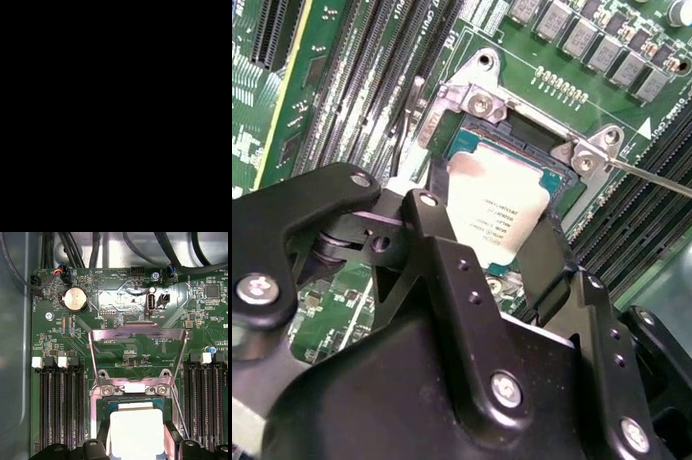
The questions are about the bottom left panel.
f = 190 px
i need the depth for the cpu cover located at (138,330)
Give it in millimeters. That's 113 millimeters.
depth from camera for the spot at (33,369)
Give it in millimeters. Approximately 166 millimeters.
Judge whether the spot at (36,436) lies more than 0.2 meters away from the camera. no
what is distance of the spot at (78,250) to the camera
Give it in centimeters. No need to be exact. It's about 19 centimeters away.
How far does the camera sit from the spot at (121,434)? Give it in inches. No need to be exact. The depth is 6 inches.
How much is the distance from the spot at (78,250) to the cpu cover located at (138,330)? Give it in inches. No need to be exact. approx 5 inches
